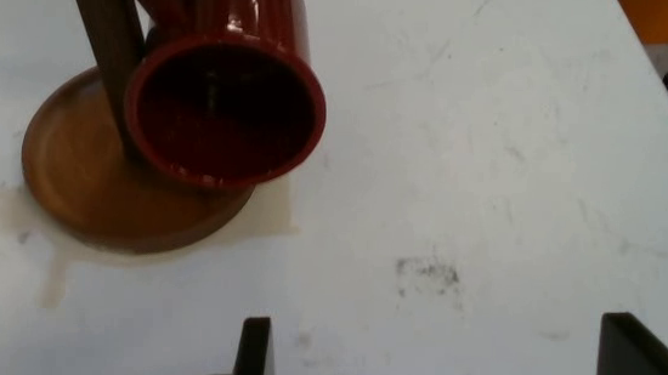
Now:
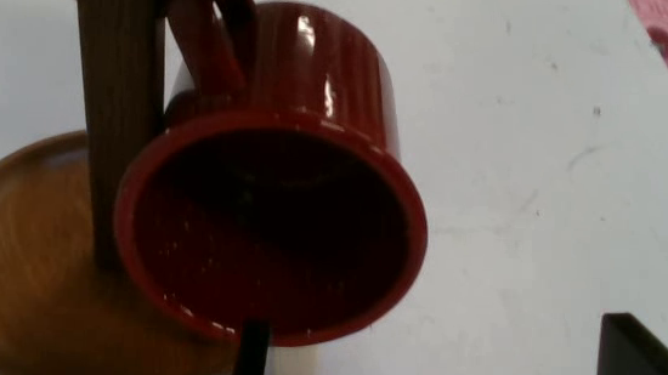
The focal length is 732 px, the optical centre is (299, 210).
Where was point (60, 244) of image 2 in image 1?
[100, 149]
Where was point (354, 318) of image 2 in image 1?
[296, 156]
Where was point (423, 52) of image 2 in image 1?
out of view
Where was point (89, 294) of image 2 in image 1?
[127, 178]
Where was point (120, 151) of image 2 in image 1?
[122, 76]
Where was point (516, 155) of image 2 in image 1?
[434, 14]
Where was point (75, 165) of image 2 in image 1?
[98, 92]
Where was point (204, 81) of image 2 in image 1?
[160, 22]
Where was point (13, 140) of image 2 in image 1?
[50, 82]
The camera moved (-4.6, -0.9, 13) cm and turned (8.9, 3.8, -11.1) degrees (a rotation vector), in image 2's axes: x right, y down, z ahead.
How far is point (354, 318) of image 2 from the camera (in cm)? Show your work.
Same point in image 1: (296, 156)
Lens distortion: small
Without the rotation = (296, 156) rotated by (-8.9, -3.8, 11.1) degrees = (247, 265)
Shift in x = 247 - 354 = -107 px
Pixels from centre = 247 - 299 = -52 px
Depth = (focal length * move right - pixels from centre * move ahead) / shift = (732 * (-4.6) - (-52) * 13) / (-107) = (-3367.2 - (-676)) / (-107) = -2691.2 / (-107) = 25.2 cm
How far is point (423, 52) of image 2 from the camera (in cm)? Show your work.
Same point in image 1: out of view, so can't triangulate
Depth ≈ 49.0 cm
